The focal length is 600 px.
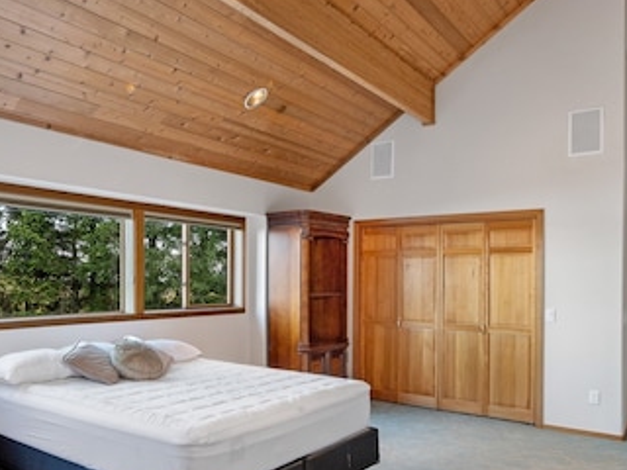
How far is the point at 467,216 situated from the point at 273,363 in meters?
2.43

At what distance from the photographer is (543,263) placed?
232 inches

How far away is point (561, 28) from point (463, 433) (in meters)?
3.70

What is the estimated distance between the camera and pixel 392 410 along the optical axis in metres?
6.23

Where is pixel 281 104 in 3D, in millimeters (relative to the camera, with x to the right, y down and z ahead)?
(-311, -1119, 5348)

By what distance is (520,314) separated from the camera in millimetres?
6022

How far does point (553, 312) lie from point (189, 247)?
134 inches

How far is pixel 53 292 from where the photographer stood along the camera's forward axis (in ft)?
15.0

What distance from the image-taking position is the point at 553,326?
5.81 meters

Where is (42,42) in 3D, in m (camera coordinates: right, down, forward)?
(-1.59, -1.13, 3.40)

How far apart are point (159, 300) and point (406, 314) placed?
2.66m

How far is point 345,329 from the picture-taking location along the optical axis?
6739 mm

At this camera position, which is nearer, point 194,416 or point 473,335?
point 194,416

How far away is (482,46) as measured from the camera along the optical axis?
20.8 feet

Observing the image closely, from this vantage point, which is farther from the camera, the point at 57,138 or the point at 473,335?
the point at 473,335

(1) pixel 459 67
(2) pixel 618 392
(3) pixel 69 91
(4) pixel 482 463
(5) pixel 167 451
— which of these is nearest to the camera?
(5) pixel 167 451

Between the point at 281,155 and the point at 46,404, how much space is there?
3.68 m

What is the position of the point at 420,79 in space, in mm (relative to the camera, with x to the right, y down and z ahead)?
(971, -1478, 6200)

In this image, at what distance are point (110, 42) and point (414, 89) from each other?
3.21 m

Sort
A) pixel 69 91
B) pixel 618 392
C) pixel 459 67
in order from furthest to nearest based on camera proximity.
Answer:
pixel 459 67 > pixel 618 392 > pixel 69 91

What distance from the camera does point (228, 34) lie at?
13.8ft

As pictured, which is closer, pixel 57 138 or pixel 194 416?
pixel 194 416

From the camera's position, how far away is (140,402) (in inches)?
124
